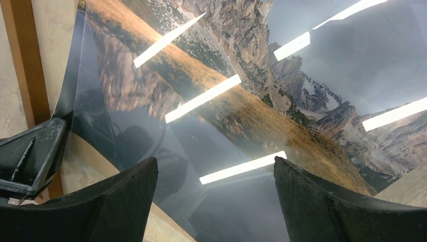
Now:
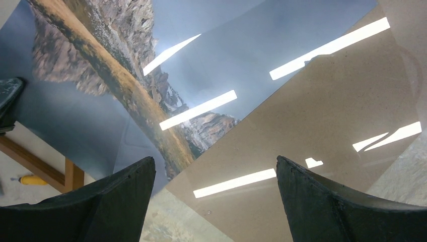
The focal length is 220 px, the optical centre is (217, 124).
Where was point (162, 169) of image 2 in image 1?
hidden
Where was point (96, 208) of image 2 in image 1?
on the gripper
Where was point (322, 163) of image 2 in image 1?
hidden
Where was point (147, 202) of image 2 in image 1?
on the gripper
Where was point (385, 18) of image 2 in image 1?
out of view
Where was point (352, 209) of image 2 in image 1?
on the gripper
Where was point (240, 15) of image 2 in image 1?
out of view
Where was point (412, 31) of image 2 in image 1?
out of view
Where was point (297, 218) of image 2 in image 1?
on the gripper
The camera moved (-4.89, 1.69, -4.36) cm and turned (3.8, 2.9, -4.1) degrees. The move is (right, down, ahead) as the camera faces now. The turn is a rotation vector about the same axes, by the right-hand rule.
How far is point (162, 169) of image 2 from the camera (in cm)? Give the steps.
In image 1: hidden, so can't triangulate
Estimated depth ≈ 29.7 cm
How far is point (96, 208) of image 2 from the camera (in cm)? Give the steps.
In image 1: it moves with the camera, so can't triangulate
Estimated depth ≈ 7.7 cm
